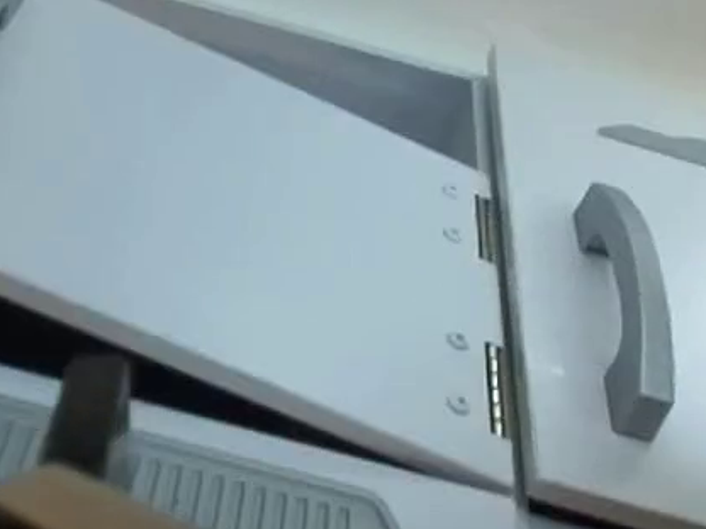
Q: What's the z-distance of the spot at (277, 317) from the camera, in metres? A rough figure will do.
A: The spot at (277, 317) is at a depth of 0.38m.
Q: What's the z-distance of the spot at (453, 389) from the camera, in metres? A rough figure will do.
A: The spot at (453, 389) is at a depth of 0.40m.
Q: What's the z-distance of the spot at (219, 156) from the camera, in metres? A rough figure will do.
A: The spot at (219, 156) is at a depth of 0.44m.
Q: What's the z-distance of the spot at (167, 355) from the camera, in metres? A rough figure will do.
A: The spot at (167, 355) is at a depth of 0.35m.
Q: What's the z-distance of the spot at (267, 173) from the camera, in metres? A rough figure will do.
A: The spot at (267, 173) is at a depth of 0.45m.
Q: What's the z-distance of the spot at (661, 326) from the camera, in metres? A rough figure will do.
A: The spot at (661, 326) is at a depth of 0.41m.
